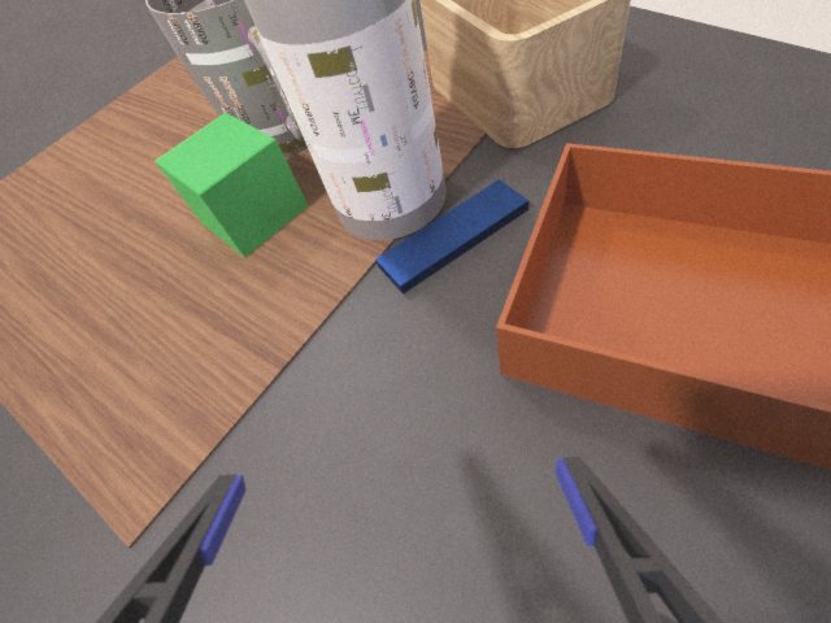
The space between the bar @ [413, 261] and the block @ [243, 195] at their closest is 6.9 cm.
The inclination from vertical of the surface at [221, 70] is 3 deg.
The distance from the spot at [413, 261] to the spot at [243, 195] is 9.7 cm.
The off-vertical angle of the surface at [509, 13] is 0 deg.
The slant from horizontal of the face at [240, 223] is 90 deg.
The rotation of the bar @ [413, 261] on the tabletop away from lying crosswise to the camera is 35 deg.
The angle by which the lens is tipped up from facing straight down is 36 deg.
